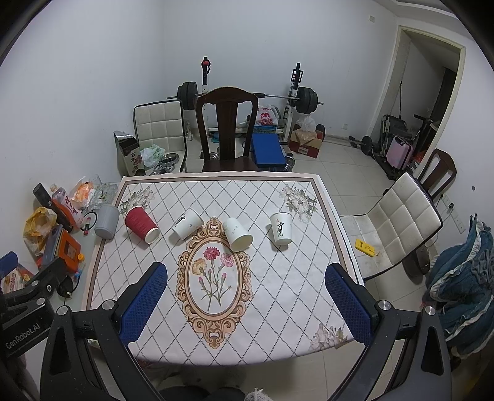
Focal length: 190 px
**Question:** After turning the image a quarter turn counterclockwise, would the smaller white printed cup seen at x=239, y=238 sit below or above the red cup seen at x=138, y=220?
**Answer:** Above.

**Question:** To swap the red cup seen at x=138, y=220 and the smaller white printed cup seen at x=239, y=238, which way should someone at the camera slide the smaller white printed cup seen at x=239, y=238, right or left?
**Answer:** Left.

